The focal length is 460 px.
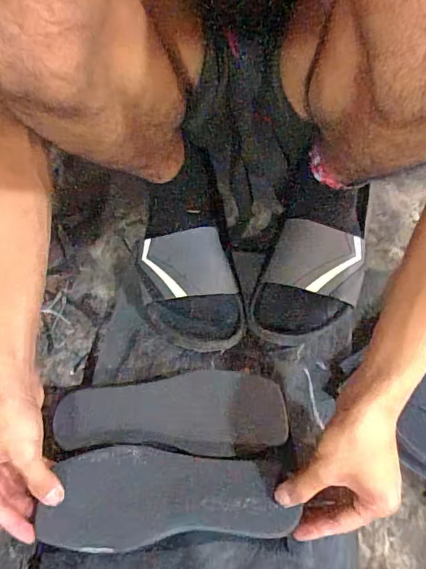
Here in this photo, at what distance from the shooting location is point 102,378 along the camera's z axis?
1.663ft

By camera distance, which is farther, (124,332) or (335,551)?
(124,332)

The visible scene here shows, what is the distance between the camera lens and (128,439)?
0.449 metres

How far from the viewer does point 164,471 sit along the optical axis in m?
0.434

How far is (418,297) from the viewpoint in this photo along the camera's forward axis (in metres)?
0.355

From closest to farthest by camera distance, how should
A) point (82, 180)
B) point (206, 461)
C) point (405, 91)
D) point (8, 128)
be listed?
point (405, 91)
point (8, 128)
point (206, 461)
point (82, 180)

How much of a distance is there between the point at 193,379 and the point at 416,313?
24.4 cm

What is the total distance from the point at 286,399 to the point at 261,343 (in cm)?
6.6

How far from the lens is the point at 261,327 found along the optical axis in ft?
1.697

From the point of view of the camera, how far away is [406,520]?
438 mm

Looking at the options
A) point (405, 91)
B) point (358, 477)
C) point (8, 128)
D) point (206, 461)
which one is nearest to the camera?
point (405, 91)

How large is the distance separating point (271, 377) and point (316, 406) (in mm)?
56

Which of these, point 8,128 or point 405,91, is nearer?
point 405,91

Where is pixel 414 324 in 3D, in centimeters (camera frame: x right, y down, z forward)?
(15.5, 3.1, 35.0)

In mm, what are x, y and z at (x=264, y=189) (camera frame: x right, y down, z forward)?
(62, -113, 542)

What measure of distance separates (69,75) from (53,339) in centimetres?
39.5

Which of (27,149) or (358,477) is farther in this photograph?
(27,149)

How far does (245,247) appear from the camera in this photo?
588mm

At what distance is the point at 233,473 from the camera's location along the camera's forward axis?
0.433m

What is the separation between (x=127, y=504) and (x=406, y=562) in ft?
0.862

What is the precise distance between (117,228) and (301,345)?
0.292m

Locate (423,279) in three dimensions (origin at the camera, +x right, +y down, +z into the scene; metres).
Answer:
(0.165, -0.004, 0.358)

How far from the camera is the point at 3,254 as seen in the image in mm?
403
